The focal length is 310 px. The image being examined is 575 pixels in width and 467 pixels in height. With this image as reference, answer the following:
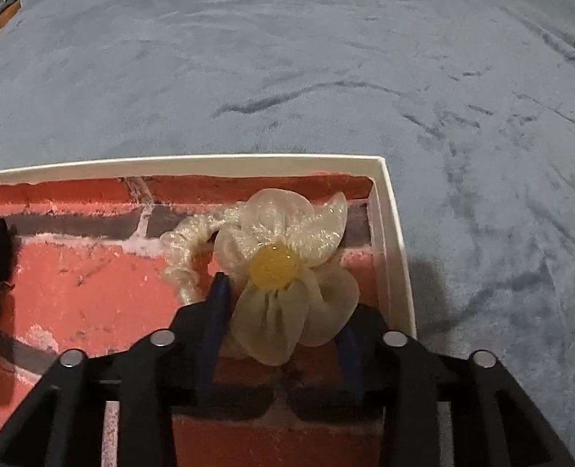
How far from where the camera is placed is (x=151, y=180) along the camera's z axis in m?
0.141

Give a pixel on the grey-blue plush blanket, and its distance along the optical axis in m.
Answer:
(475, 86), 0.205 m

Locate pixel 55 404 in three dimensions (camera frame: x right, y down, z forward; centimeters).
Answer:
(-5.5, 4.3, 5.0)

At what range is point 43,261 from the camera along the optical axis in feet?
0.459

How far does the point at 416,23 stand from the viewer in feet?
0.824

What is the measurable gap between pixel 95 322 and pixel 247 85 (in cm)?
17.7

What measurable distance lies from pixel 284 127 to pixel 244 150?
29 mm

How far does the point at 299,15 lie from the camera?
24.8 cm

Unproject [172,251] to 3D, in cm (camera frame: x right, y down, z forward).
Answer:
(-4.9, 0.8, 12.6)

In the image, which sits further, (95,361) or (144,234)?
(144,234)

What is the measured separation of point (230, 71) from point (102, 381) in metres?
0.214

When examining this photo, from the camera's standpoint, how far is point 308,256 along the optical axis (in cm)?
10.7

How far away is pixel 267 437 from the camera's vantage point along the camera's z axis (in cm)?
10.7

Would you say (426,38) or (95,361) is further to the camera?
(426,38)

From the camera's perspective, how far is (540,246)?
142mm

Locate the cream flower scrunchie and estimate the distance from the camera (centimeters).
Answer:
[290, 277], 10.1 centimeters

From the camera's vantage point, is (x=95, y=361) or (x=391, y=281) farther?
(x=391, y=281)

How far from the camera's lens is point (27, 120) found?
19.8 centimetres

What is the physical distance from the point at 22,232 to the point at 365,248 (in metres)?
0.208
